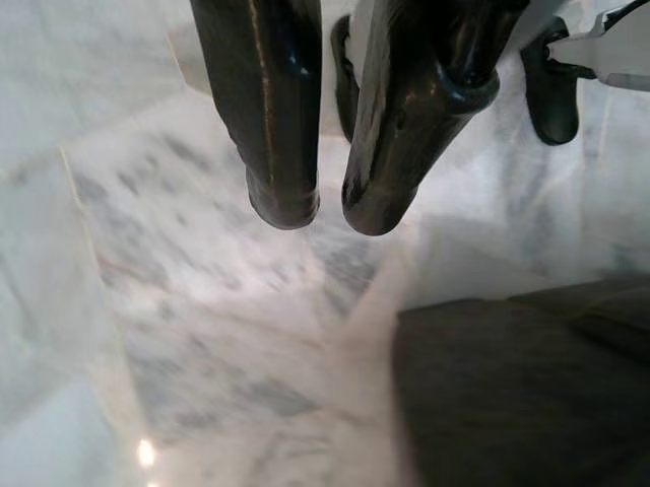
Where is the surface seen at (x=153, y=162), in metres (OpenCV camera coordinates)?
(-0.259, -0.117, 0.598)

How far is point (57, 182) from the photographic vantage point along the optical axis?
595 mm

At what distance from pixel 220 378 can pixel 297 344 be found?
133mm

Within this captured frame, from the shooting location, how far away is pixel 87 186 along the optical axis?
597 millimetres

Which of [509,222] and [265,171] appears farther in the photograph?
[509,222]

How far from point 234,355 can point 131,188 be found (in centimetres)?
30.1

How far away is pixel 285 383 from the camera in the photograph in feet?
2.114

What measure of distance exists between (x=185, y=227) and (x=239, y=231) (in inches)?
3.21

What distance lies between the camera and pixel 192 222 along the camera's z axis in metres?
0.611

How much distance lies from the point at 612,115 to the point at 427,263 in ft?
1.241

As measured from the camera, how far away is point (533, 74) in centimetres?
60.6

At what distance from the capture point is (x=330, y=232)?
628mm

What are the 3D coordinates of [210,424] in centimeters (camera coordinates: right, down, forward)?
(-18.8, 29.6, 64.3)

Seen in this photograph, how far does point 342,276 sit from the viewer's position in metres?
0.638

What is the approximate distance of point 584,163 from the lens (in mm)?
641

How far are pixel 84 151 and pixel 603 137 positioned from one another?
0.807 meters

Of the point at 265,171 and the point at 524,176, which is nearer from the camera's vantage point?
the point at 265,171

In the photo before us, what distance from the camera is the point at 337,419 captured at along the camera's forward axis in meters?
0.657

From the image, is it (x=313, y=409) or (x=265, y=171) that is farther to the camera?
(x=313, y=409)

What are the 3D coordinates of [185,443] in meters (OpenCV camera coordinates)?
(-0.229, 0.328, 0.643)

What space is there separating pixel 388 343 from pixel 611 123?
50.2 centimetres
